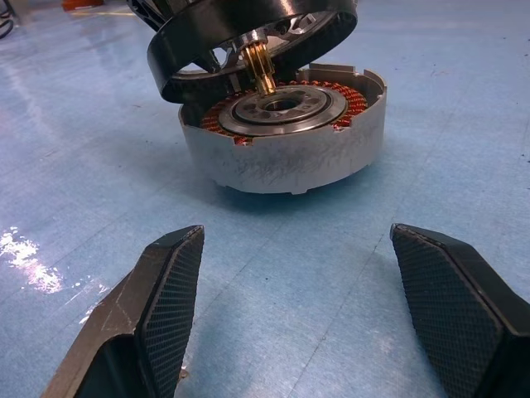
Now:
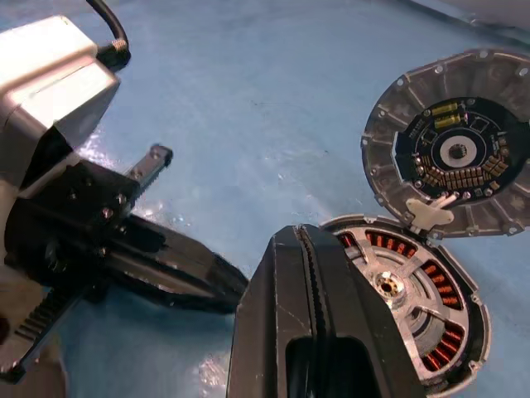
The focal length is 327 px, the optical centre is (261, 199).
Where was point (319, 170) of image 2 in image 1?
hidden
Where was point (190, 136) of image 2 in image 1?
[63, 114]
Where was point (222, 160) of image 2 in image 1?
[100, 118]
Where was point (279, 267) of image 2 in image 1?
on the gripper
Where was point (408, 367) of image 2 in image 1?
on the gripper
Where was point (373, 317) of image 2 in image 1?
on the gripper
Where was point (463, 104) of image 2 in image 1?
out of view
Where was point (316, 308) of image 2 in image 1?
on the gripper
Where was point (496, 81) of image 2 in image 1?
out of view
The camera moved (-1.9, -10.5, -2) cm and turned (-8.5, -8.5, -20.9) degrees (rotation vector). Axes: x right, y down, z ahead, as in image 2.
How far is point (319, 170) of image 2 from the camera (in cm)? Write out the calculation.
In image 1: hidden, so can't triangulate
Depth by eye ≈ 27.3 cm
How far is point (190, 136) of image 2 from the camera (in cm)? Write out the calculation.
In image 1: (63, 114)
Lens distortion: small
With the camera's turn undone = (63, 114) rotated by (8.5, 8.5, 20.9) degrees = (164, 11)
Disparity in y = 11 - 136 = -125 px
Pixels from centre = 11 - 199 = -188 px
Depth = (focal length · move down - pixels from centre · move ahead) / disparity = (327 · (-10.5) - (-188) · (-2)) / (-125) = (-3433.5 - 376) / (-125) = -3809.5 / (-125) = 30.5 cm
